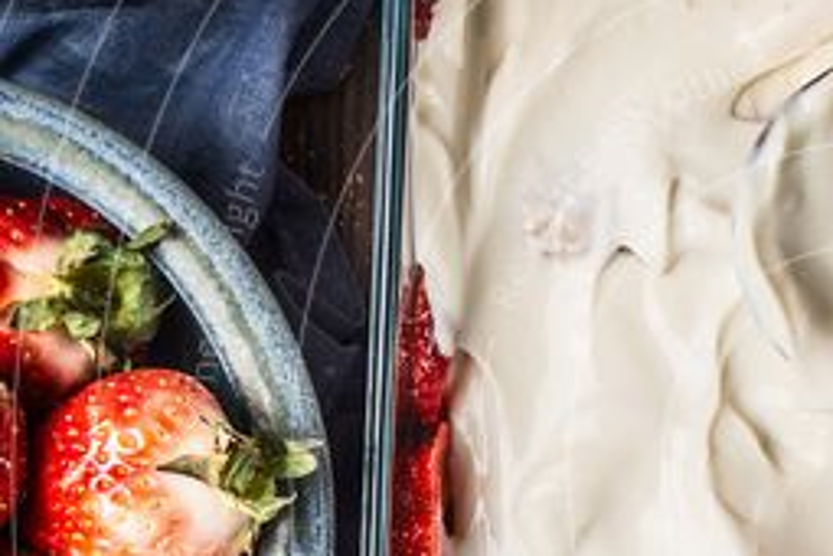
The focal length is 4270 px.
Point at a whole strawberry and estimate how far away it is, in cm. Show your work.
Pixel: (155, 485)
Opposite edges: (34, 488), (311, 472)
Span in pixels = sqrt((311 - 34)^2 + (488 - 472)^2) = 277 px
Physical span ≈ 4.6 cm
Distance from the camera = focal length * physical span / span in pixels = 4270 * 4.6 / 277 = 70.9 cm
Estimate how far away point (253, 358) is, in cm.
71.4
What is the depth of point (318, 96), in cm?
74.8
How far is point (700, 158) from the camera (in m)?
0.702
